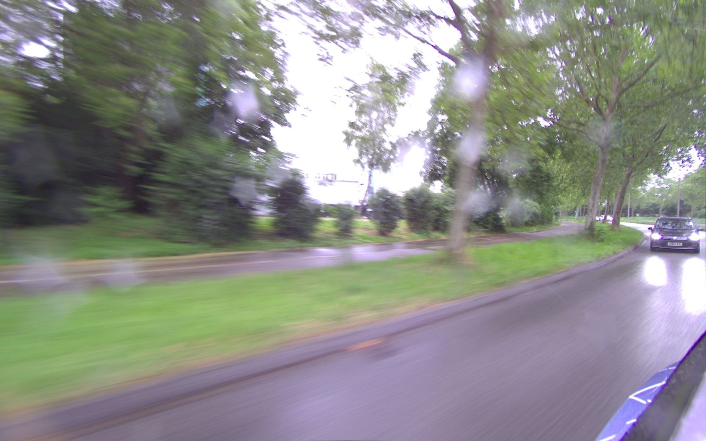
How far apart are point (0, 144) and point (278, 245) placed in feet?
28.0

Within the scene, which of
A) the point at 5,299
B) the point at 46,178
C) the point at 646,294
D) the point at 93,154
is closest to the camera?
the point at 5,299

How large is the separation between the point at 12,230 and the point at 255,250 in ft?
22.6

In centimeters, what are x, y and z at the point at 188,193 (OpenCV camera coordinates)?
(-493, -68, 1128)

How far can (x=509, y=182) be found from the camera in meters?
25.8

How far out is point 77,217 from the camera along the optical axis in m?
12.5

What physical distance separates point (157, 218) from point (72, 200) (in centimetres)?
308

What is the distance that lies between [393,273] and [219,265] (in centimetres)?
436

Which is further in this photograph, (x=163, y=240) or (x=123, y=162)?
(x=123, y=162)

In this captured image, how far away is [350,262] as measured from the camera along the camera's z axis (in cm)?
931

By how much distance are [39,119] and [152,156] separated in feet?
14.6

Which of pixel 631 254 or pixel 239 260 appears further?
pixel 631 254

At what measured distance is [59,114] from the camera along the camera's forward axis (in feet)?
40.5

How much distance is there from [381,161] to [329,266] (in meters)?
25.0

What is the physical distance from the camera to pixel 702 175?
59.6m

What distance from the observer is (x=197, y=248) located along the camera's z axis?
36.5 feet

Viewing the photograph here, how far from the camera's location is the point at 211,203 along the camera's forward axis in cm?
1158

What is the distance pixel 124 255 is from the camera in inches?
386

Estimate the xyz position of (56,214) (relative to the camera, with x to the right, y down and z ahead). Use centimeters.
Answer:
(-942, -7, 1181)

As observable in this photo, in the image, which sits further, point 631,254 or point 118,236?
point 631,254

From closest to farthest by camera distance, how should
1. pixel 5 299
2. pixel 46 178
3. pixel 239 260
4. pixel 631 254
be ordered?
pixel 5 299 → pixel 239 260 → pixel 46 178 → pixel 631 254

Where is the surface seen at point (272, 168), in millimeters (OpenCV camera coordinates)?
(-2927, -1779, 14103)

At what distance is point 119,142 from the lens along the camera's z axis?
14579 millimetres
